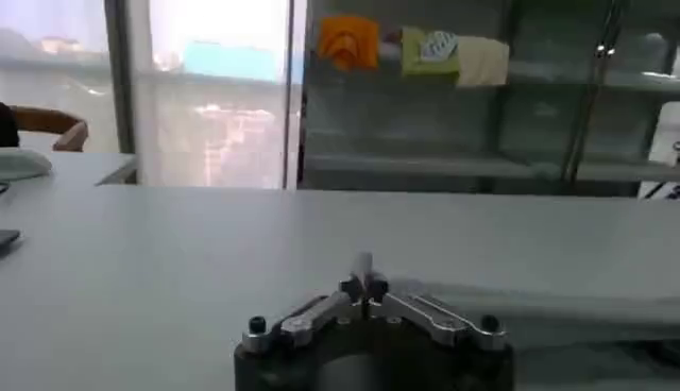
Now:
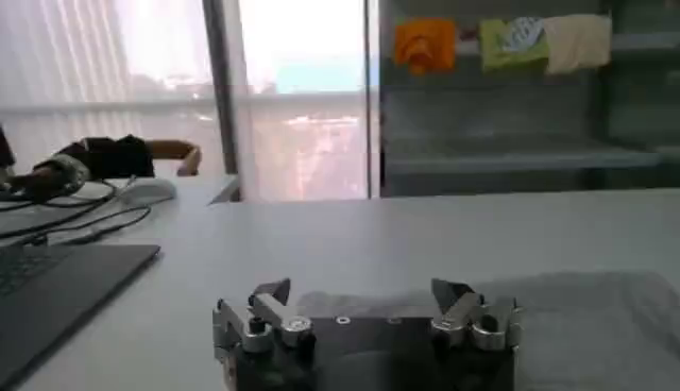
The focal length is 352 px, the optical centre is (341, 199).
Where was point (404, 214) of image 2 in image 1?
[324, 206]
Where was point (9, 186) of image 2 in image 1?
out of view
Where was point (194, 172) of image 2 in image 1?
[78, 149]
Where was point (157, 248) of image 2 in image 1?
[17, 233]
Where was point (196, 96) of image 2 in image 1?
[83, 64]
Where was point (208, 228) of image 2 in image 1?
[93, 212]
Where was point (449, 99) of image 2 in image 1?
[368, 100]
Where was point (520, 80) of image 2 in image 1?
[432, 90]
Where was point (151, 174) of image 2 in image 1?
[15, 145]
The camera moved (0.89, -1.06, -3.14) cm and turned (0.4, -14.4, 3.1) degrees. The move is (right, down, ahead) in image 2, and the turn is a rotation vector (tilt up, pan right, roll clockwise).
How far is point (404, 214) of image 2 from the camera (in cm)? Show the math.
Same point in image 1: (324, 206)
Lens distortion: small
With the camera's turn undone = (324, 206) rotated by (-0.4, 14.4, -3.1) degrees = (414, 207)
Disparity in x = 414 − 404 = 10 px
Pixels from centre = 414 − 341 = 73 px
Depth = (focal length × move right − pixels from centre × move ahead) / disparity = (352 × 0.89 − 73 × (-3.14)) / 10 = (313.28 − (-229.22)) / 10 = 542.5 / 10 = 54.2 cm
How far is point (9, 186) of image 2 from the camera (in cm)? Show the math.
Same point in image 1: out of view, so can't triangulate
Depth by eye ≈ 66.2 cm
